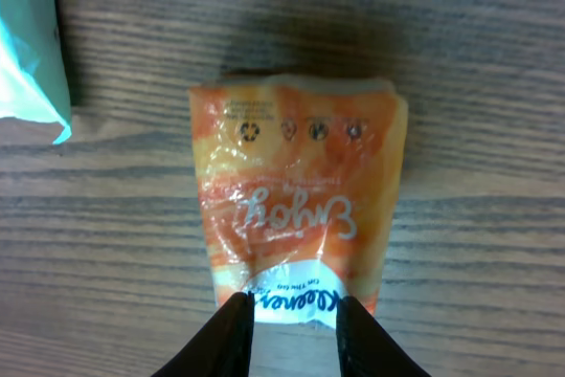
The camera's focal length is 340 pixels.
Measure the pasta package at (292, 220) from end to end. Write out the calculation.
Actual size: about 7.0 cm
Endpoints: (288, 323), (299, 76)
Size in the image = sqrt((299 - 288)^2 + (323 - 76)^2) = 247 px
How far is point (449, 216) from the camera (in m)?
0.111
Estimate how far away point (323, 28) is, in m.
0.092
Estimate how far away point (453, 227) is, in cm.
11.3
